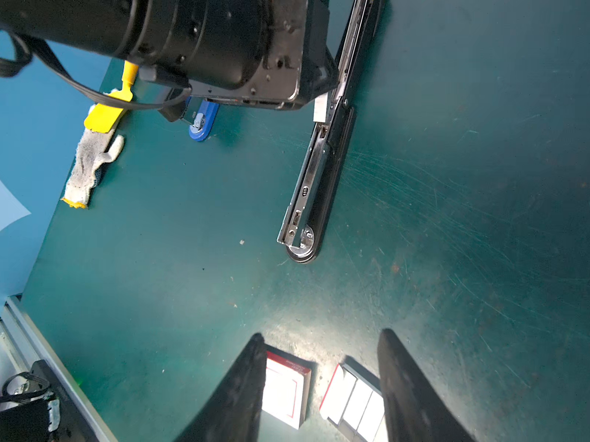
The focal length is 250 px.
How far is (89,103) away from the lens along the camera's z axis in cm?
57.0

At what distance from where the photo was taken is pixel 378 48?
0.778 feet

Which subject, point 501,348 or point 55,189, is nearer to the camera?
point 501,348

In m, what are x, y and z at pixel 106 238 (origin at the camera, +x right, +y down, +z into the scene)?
(-0.303, 0.024, 0.435)

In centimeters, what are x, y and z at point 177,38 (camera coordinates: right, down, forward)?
(-4.8, -7.0, 10.1)

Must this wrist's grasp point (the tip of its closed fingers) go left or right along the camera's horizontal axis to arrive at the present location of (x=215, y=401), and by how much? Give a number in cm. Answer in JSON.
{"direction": "left", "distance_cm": 2.8}

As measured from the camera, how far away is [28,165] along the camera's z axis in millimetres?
539

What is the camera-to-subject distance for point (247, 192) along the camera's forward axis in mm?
296

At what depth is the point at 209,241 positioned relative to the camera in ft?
1.035

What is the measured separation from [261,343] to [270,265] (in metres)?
0.172

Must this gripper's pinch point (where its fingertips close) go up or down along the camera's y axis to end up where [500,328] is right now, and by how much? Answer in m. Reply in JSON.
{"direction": "down", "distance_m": 0.025}

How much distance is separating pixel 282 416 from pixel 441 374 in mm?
132

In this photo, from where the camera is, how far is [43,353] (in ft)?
1.523

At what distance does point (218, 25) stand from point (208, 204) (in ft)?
0.789

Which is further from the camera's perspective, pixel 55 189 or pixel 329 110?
pixel 55 189

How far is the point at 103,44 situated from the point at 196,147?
0.275m

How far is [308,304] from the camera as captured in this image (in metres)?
0.236

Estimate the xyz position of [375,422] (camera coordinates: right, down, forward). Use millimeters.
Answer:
(62, 140, 192)

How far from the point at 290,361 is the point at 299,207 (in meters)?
0.132

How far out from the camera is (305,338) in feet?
0.765

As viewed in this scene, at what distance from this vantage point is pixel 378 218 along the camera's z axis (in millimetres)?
214

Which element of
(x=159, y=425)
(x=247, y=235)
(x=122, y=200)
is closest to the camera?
(x=247, y=235)

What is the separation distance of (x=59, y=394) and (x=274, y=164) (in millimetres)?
441

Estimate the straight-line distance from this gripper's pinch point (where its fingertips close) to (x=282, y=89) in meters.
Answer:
0.114

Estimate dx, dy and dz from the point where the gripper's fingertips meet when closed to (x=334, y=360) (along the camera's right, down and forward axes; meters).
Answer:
(0.027, 0.066, 0.119)

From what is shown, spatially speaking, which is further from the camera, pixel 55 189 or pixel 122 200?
pixel 55 189

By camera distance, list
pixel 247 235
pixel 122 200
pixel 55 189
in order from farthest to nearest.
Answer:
pixel 55 189 > pixel 122 200 > pixel 247 235
